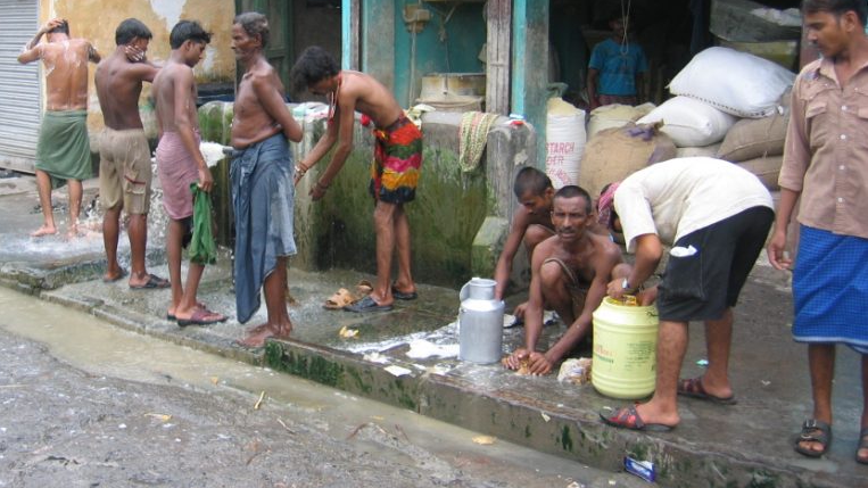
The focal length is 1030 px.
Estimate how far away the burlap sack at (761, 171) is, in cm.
660.2
